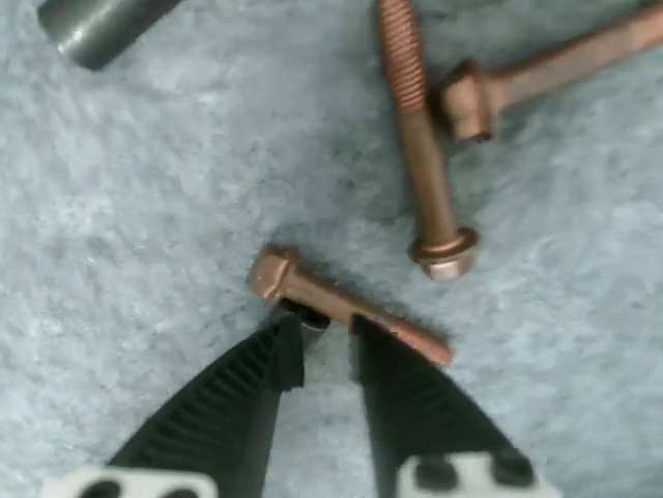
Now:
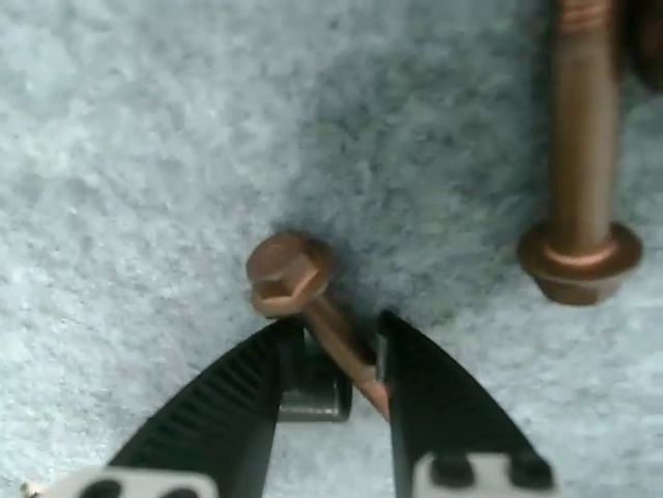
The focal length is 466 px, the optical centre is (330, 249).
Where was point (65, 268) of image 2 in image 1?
[76, 316]
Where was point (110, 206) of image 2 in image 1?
[119, 256]
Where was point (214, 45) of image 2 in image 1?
[202, 135]
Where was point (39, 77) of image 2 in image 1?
[79, 164]
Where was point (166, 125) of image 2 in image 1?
[167, 190]
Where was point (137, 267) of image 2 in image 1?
[135, 307]
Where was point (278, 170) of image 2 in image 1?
[245, 215]
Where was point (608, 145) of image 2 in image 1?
[439, 172]
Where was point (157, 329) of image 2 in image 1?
[149, 365]
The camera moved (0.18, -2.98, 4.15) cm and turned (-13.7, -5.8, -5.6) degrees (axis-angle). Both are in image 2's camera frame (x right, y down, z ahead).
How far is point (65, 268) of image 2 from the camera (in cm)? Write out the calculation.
In image 1: (76, 316)
Lens distortion: small
With the camera's turn undone = (76, 316) rotated by (13.7, 5.8, 5.6) degrees = (134, 182)
Disparity in y = 182 - 268 = -86 px
Pixels from centre = 182 - 249 = -67 px
Depth = (focal length * move down - pixels from centre * move ahead) / disparity = (466 * (-2.98) - (-67) * 4.15) / (-86) = (-1388.68 - (-278.05)) / (-86) = -1110.63 / (-86) = 12.9 cm
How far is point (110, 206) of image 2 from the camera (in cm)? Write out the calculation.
In image 1: (119, 256)
Lens distortion: small
With the camera's turn undone = (119, 256) rotated by (13.7, 5.8, 5.6) degrees = (174, 126)
Disparity in y = 126 - 206 = -80 px
Pixels from centre = 126 - 249 = -123 px
Depth = (focal length * move down - pixels from centre * move ahead) / disparity = (466 * (-2.98) - (-123) * 4.15) / (-80) = (-1388.68 - (-510.45)) / (-80) = -878.23 / (-80) = 11.0 cm
